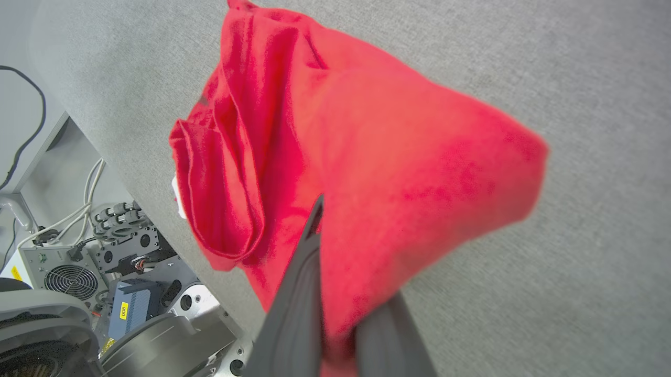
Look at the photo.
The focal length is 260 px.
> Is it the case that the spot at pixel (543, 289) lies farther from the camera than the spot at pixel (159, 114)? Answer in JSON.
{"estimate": false}
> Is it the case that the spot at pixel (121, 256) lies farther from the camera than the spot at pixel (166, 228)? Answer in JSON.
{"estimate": true}
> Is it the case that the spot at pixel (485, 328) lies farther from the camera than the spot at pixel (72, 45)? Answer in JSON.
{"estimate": false}
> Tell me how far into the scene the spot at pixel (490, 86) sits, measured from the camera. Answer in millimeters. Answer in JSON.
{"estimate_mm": 167}
